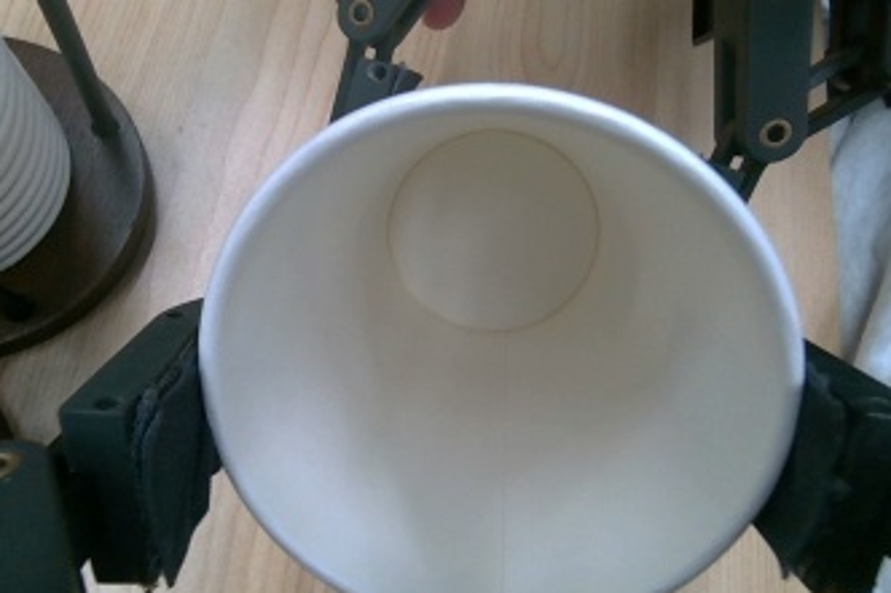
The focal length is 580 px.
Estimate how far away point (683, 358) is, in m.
0.084
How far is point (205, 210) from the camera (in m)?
0.198
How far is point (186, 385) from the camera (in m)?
0.074
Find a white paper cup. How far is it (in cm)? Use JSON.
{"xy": [503, 334], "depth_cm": 12.8}
